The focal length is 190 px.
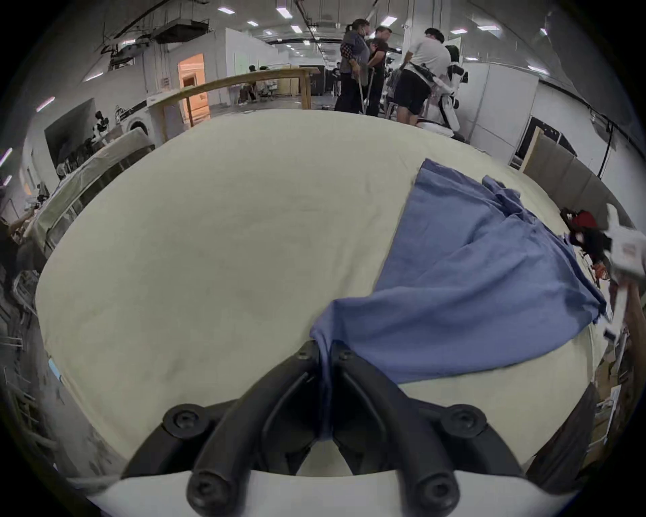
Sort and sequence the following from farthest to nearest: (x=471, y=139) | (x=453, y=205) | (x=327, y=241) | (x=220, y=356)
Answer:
(x=471, y=139), (x=453, y=205), (x=327, y=241), (x=220, y=356)

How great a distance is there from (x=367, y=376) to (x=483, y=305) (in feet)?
0.468

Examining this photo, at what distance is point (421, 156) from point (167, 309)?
546 mm

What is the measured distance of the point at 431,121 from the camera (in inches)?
70.69

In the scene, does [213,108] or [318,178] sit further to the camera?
[213,108]

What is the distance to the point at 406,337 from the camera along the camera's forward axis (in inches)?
4.86

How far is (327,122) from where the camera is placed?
1.823 ft

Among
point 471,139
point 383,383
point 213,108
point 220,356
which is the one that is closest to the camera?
point 383,383

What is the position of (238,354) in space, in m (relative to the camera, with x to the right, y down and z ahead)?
(-0.060, 0.068, 0.117)

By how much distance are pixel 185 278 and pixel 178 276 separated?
1.0 cm

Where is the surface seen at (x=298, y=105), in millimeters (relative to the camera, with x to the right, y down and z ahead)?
(-636, -3963, 3874)

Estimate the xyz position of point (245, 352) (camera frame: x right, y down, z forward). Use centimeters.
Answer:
(-5.5, 6.6, 11.8)

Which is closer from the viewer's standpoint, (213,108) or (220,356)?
(220,356)

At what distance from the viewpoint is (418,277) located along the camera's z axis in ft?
0.509

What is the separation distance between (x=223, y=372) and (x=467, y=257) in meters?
0.239

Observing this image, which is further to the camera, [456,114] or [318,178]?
[456,114]

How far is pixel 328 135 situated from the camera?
1.392 ft

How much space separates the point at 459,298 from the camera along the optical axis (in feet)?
0.426

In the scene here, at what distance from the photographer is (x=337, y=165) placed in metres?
0.296

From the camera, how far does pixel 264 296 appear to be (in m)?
0.147

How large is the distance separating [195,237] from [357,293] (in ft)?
0.594

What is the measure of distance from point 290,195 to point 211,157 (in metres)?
0.279

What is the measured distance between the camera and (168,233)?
188 mm
